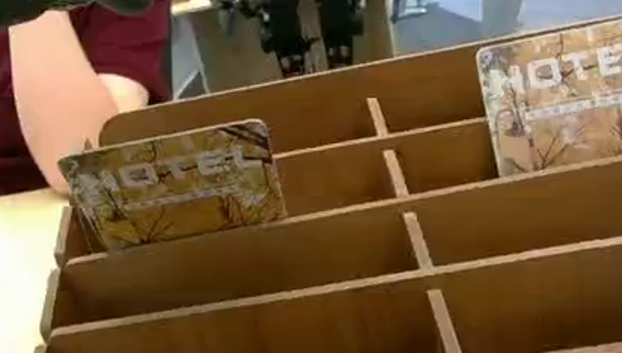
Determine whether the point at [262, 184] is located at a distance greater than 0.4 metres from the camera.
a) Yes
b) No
b
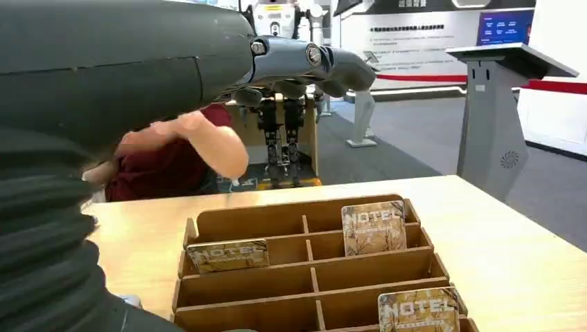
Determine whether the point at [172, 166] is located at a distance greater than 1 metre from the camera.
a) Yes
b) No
b
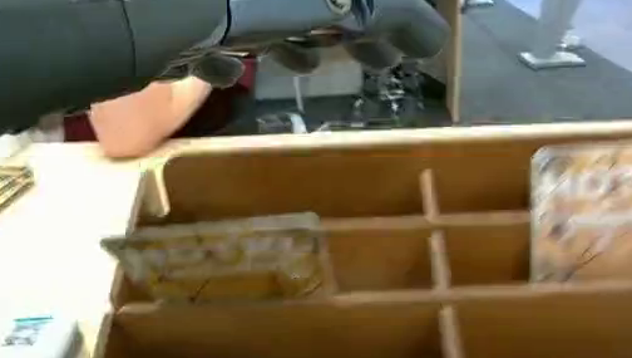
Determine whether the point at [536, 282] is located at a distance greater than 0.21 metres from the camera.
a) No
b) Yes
a
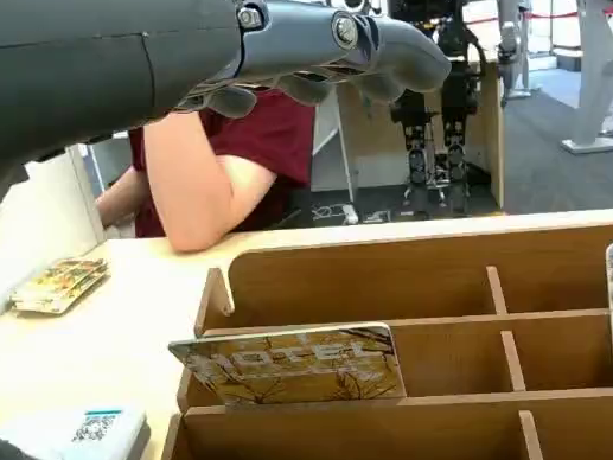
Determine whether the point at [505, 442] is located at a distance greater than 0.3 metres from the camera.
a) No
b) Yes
a
